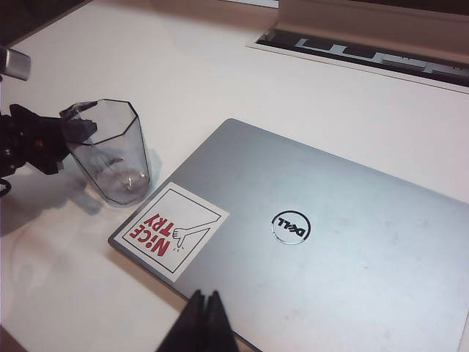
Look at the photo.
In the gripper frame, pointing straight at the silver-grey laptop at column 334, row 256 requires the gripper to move down.
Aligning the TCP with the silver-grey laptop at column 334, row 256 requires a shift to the right.
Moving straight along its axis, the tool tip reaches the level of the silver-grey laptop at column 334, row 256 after 16.9 centimetres.
